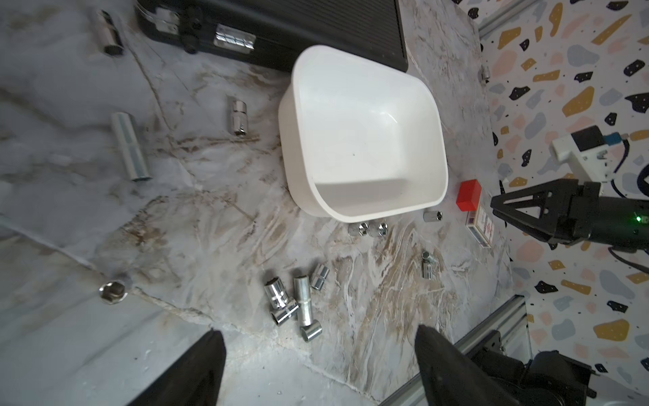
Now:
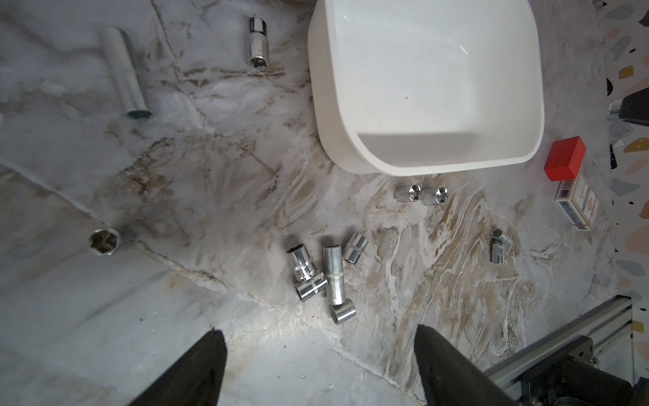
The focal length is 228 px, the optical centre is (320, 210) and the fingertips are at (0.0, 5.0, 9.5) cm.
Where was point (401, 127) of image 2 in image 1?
[351, 177]
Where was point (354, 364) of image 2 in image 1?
[322, 376]
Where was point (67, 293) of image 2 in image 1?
[67, 341]
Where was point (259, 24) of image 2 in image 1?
[241, 106]
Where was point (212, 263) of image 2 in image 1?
[200, 300]
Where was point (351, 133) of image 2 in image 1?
[313, 188]
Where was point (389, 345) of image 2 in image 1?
[349, 355]
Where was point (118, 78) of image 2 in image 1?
[124, 152]
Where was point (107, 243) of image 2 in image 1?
[111, 292]
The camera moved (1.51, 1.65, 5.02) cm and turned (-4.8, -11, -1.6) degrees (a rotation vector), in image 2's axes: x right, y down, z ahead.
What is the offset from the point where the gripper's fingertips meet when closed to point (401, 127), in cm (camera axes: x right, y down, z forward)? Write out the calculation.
Match in image 1: (351, 177)
Lens distortion: small, but non-square pixels can throw off triangulation
Depth ≈ 24.2 cm
Right of the camera ≈ 8.6 cm
Down from the camera ≈ -8.3 cm
Offset = (right, down, depth) - fingertips = (8.6, -8.3, 24.2) - (0.0, 5.0, 9.5) = (8.6, -13.3, 14.7) cm
Between the fingers? no
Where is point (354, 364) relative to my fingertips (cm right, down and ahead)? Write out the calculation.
Match in image 1: (322, 376)
Lens distortion: small, but non-square pixels can throw off triangulation
Depth ≈ 22.1 cm
Right of the camera ≈ 3.3 cm
Down from the camera ≈ 13.9 cm
Offset = (right, down, depth) - fingertips = (3.3, 13.9, 22.1) - (0.0, 5.0, 9.5) = (3.3, 8.9, 12.6) cm
Between the fingers? no
